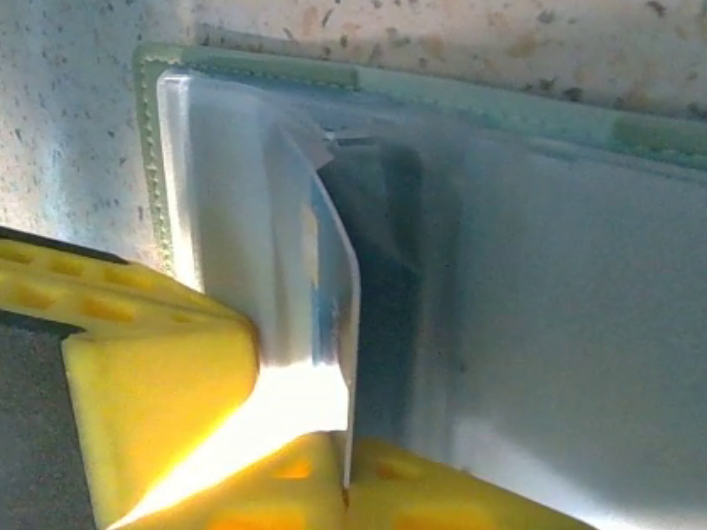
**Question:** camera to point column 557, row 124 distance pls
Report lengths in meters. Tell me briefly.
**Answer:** From the lens, point column 557, row 124 is about 0.087 meters away.

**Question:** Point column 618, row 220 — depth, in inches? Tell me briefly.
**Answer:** Looking through the camera, point column 618, row 220 is about 3.3 inches away.

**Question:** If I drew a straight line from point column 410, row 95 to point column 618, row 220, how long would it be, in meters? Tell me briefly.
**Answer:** From point column 410, row 95 to point column 618, row 220 it is 0.036 meters.

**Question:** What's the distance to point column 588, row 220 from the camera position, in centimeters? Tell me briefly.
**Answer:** The range from the camera to point column 588, row 220 is 8.7 centimeters.

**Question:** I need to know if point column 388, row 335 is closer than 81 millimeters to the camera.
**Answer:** no

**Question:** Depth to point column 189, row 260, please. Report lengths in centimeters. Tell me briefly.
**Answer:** Point column 189, row 260 is at a depth of 15.7 centimeters.

